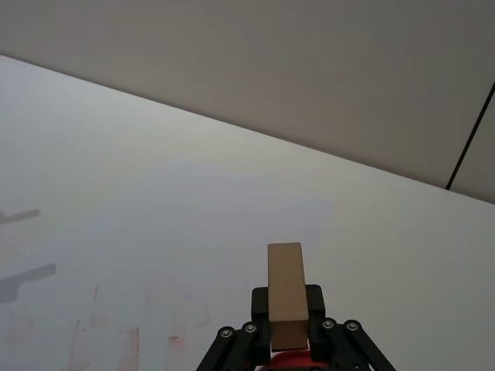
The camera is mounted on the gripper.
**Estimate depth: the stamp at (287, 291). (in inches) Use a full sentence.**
The z-distance from the camera to the stamp at (287, 291) is 6.3 in.

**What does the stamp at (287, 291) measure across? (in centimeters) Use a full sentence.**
To fit around the stamp at (287, 291), the fingers should spread 1.8 cm.

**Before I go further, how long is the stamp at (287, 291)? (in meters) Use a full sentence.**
At its longest, the stamp at (287, 291) measures roughly 0.051 m.

